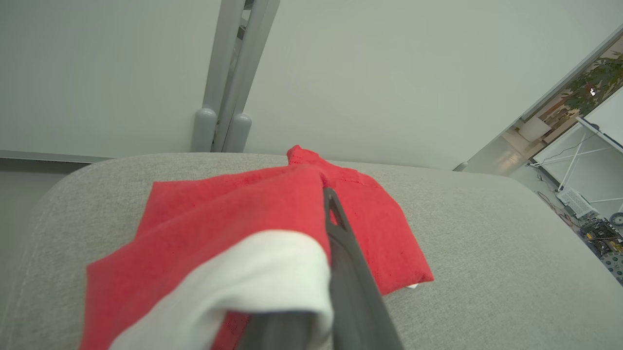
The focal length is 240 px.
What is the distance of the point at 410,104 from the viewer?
0.644 metres

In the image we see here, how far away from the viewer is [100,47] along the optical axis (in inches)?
13.36

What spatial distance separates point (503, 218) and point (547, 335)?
0.219 m

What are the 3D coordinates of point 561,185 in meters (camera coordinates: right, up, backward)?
(2.972, -0.124, -2.684)

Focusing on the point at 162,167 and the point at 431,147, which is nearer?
the point at 162,167

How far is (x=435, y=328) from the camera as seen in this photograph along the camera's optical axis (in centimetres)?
19.6

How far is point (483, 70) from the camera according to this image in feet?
2.065

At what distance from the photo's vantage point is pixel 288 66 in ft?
1.510

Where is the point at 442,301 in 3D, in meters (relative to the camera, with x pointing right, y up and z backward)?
(0.123, -0.118, -0.219)

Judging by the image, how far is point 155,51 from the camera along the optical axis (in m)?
0.369

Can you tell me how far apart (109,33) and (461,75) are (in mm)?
752

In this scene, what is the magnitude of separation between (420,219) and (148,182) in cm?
29.7

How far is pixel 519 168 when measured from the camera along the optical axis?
2.755m

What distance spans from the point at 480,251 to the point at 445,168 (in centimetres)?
78.7

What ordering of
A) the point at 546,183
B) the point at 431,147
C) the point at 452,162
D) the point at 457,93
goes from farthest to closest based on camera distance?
the point at 546,183 > the point at 452,162 > the point at 431,147 > the point at 457,93

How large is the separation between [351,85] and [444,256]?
0.405 meters

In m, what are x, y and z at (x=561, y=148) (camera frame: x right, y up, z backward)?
(3.089, 0.332, -2.787)

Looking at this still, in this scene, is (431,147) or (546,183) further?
(546,183)

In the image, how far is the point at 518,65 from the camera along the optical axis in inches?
25.77

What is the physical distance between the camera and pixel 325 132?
625mm

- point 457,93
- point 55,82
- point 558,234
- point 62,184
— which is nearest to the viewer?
point 62,184

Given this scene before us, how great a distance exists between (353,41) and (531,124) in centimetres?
478.9
